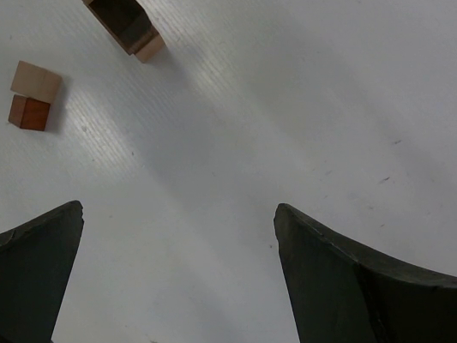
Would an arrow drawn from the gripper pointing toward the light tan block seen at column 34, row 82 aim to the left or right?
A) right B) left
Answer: B
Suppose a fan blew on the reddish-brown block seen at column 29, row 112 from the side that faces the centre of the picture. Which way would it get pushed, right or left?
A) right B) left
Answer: B
